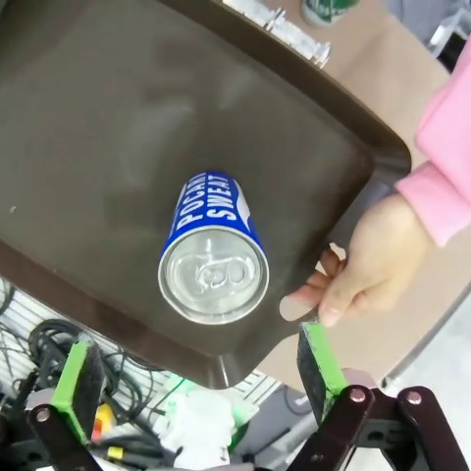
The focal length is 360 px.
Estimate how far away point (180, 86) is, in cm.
25.1
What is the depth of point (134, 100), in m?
0.25
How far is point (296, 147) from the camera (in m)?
0.28
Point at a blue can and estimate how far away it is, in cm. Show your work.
Position in the image: (213, 258)
Opposite edges: (169, 235), (268, 266)
Size in pixels = √((268 - 169)² + (266 - 235)²) = 104 px
Physical size ≈ 4.6 cm
Depth = focal length · physical size / size in pixels = 360 · 4.6 / 104 = 15.9 cm
